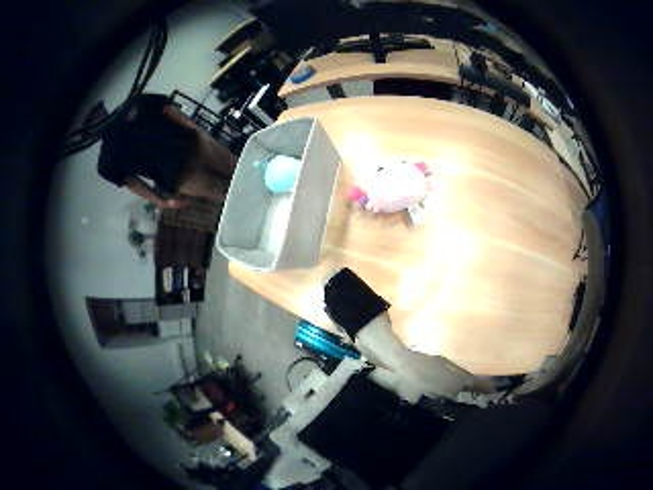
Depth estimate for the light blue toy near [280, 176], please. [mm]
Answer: Estimated at 388 mm.
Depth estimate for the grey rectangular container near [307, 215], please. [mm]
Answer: Estimated at 311 mm.
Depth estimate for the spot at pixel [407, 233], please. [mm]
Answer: Estimated at 318 mm.
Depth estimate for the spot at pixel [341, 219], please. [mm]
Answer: Estimated at 388 mm.
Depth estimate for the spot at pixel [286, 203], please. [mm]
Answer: Estimated at 465 mm.
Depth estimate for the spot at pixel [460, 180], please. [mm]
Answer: Estimated at 272 mm.
